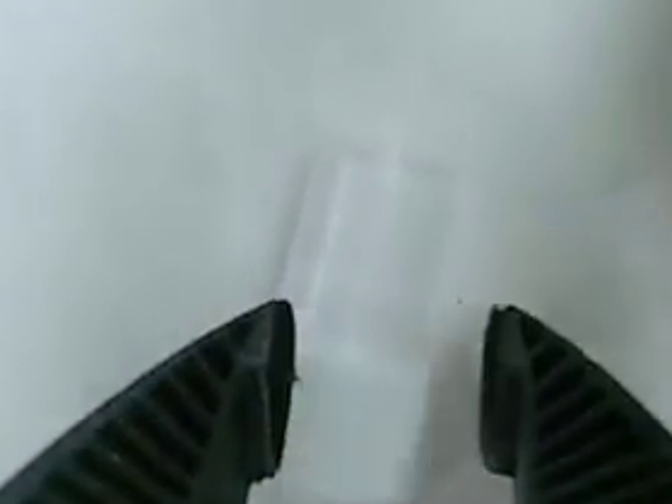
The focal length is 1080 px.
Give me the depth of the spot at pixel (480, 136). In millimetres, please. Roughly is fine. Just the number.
156

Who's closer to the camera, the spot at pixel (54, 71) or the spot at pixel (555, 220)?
spot at pixel (555, 220)

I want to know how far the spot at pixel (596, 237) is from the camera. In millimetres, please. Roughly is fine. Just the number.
148

